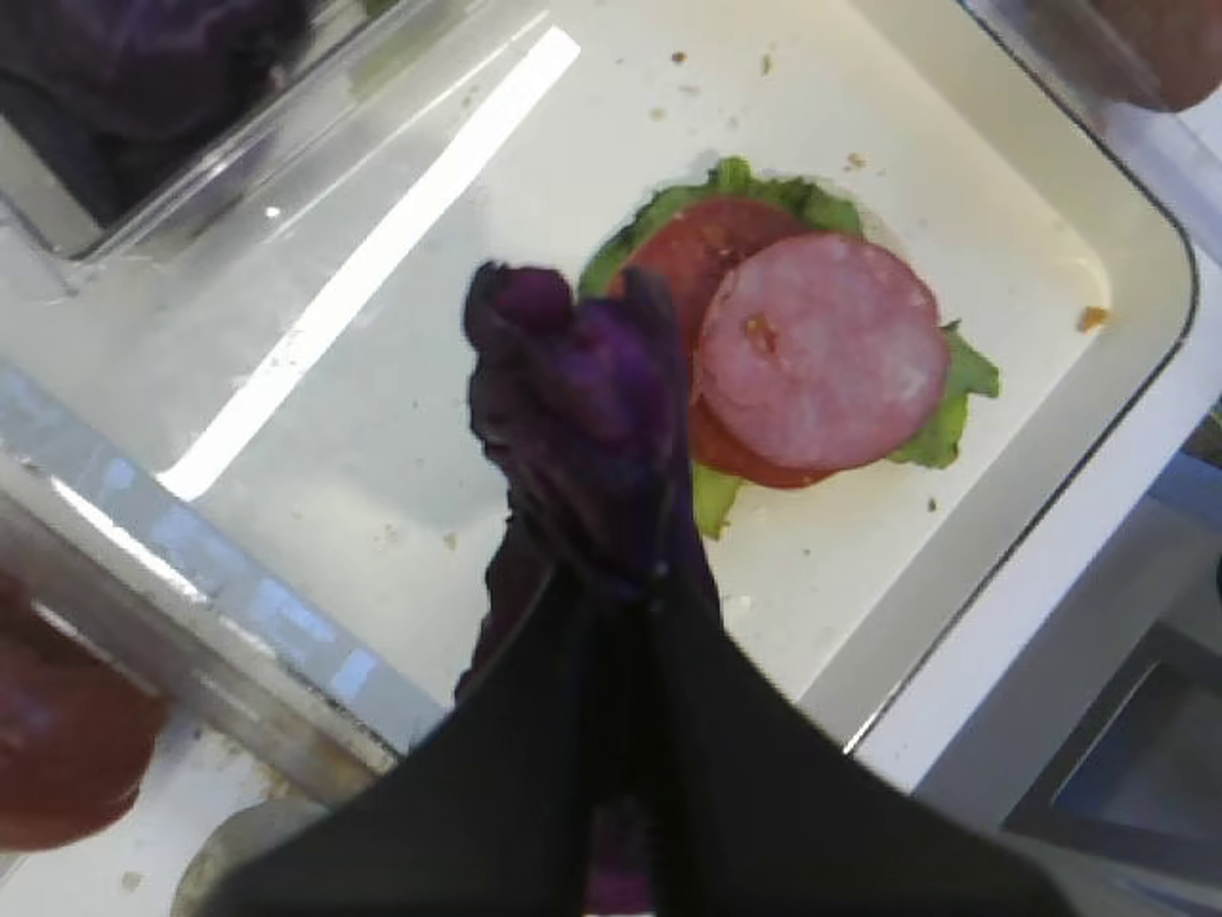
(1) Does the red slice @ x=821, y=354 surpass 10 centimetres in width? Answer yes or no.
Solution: no
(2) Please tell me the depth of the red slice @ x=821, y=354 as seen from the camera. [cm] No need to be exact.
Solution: 24 centimetres
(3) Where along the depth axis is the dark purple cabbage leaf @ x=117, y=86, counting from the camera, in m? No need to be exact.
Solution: 0.23 metres
